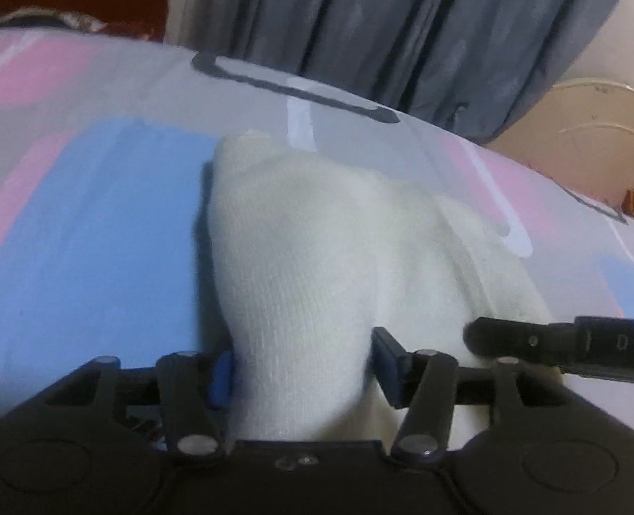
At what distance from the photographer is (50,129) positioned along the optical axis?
0.210 metres

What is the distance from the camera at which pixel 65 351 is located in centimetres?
13.1

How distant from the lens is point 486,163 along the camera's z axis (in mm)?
449

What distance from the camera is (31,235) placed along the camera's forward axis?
0.156 meters

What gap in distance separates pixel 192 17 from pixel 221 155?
1.141m

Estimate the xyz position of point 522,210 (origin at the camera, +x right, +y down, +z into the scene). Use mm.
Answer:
(242, -54, 390)

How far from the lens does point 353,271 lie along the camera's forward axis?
0.141m

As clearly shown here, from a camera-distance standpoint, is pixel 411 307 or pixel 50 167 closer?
pixel 411 307

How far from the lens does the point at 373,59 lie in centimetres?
113.4

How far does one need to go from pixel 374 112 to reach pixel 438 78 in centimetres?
89.5

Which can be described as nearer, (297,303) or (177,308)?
(297,303)

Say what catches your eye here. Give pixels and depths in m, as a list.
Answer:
- patterned bed (67, 220): 0.173 m

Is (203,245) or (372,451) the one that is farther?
(203,245)

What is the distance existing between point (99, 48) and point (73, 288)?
322 millimetres

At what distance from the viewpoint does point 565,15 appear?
904 millimetres

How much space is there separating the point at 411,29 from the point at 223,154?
1.158m

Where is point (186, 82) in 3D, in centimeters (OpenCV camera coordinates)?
(-12.7, -17.0, 32.0)

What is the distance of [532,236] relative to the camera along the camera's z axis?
35.6 cm
